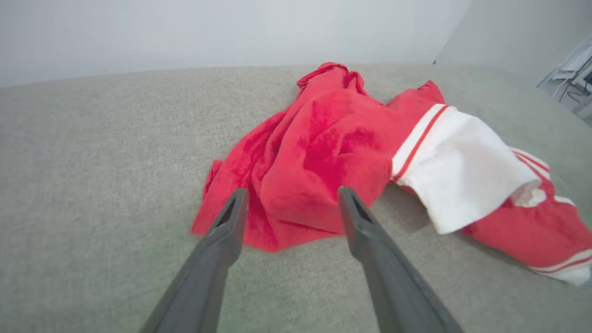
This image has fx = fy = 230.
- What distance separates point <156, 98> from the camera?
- 27.4 cm
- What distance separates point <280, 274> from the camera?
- 15.9 cm
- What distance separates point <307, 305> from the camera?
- 14.9 cm
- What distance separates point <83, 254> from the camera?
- 15.5 cm
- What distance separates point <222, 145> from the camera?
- 23.1 cm
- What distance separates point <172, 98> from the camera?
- 27.6 cm
